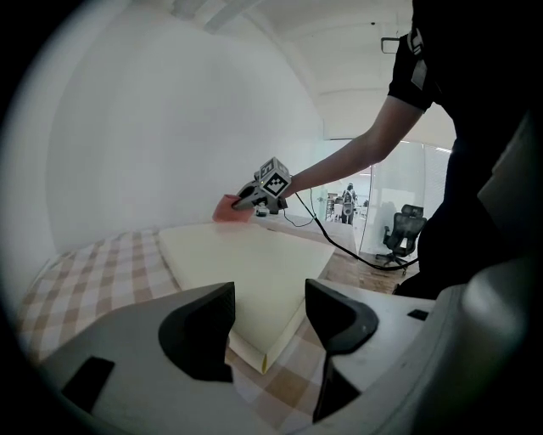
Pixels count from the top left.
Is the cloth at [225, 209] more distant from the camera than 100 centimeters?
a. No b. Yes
a. No
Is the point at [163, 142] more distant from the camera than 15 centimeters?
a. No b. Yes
b. Yes
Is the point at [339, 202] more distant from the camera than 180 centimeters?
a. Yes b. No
a. Yes
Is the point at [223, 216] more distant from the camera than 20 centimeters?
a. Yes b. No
a. Yes
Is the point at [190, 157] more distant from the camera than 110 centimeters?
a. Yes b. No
b. No
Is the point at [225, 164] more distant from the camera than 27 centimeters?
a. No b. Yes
b. Yes
